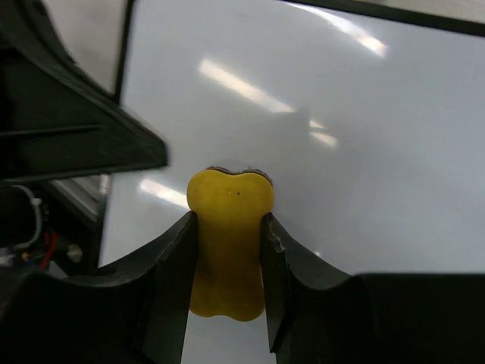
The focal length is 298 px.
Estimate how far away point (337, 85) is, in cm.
19.5
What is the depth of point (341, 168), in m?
0.198
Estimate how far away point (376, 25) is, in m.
0.182
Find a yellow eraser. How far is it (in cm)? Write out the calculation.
Location: (229, 197)
Endpoints: (223, 315), (232, 173)
Size in pixels = sqrt((232 - 223)^2 + (315 - 173)^2) = 142 px
Real size ≈ 6.8 cm
Depth = focal length * real size / size in pixels = 298 * 6.8 / 142 = 14.3 cm
